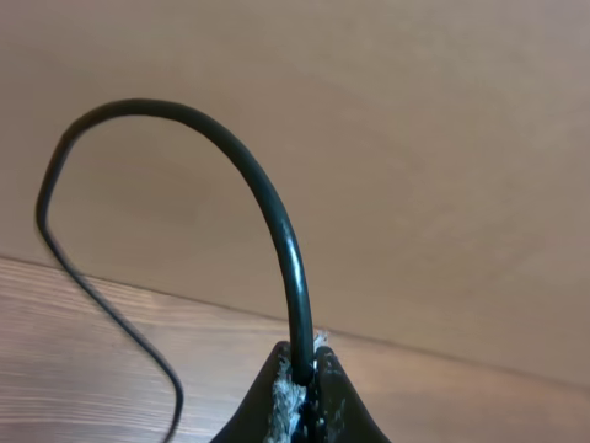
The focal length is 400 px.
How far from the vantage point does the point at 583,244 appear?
42.8cm

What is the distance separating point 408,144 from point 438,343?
45.0 cm

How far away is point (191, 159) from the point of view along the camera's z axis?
0.354 metres

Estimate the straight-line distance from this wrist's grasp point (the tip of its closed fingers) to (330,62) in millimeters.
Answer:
234

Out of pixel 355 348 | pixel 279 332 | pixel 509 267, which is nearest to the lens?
pixel 509 267

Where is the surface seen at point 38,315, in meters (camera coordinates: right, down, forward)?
(-0.300, 0.110, 0.474)

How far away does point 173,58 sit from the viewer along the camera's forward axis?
282 mm

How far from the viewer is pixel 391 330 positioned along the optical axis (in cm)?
62.0

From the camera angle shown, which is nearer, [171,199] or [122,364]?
[171,199]

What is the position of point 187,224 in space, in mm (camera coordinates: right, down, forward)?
(-113, 3, 427)

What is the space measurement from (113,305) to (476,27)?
0.495 metres

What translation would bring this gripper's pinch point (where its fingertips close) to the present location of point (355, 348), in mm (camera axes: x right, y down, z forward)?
(95, 169, 537)

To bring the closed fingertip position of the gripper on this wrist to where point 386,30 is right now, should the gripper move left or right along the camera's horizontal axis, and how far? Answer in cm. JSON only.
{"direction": "right", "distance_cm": 5.7}

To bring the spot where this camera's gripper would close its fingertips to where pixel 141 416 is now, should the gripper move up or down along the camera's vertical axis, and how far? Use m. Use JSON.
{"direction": "down", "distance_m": 0.189}

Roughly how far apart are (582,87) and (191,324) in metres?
0.497

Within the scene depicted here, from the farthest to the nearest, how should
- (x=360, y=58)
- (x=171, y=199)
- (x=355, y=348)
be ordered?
1. (x=355, y=348)
2. (x=171, y=199)
3. (x=360, y=58)

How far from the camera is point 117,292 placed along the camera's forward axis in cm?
52.7

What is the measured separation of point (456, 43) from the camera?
0.263 m

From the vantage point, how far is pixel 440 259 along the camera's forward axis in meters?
0.459

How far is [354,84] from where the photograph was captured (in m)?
0.289

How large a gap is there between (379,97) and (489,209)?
0.178m

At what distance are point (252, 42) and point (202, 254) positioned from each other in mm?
268

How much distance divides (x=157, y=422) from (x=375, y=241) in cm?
32.4

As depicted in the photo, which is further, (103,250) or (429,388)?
(429,388)

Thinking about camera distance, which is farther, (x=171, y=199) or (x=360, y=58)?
(x=171, y=199)

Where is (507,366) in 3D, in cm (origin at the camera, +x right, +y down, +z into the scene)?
(40.1, 27.3, 73.3)

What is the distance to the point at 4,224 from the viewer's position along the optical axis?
1.453 feet
